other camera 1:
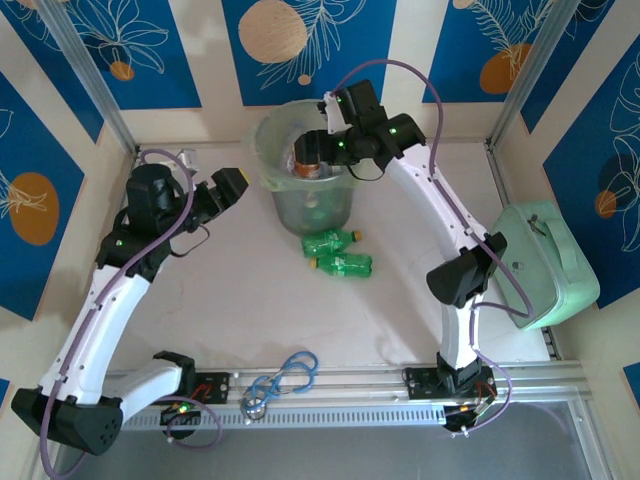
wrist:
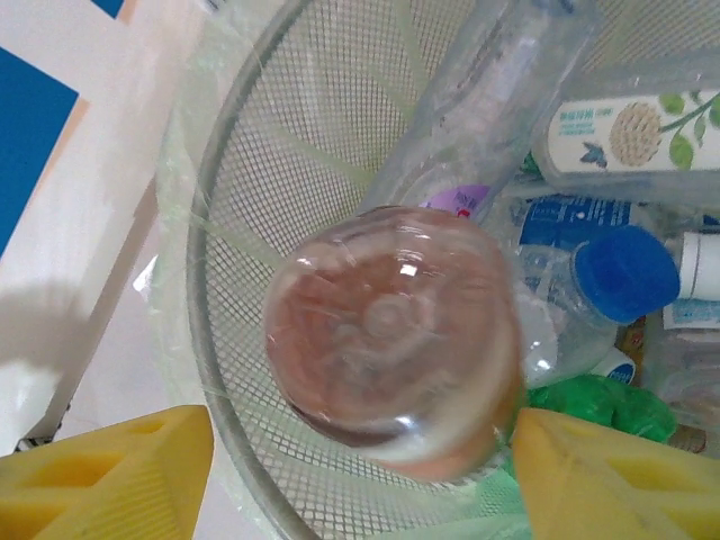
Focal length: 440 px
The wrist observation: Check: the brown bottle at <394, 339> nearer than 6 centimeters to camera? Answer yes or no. no
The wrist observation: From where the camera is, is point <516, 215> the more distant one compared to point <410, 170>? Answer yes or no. yes
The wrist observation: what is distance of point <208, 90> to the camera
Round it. 18 centimeters
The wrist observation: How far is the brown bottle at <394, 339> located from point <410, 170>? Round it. 12 centimeters
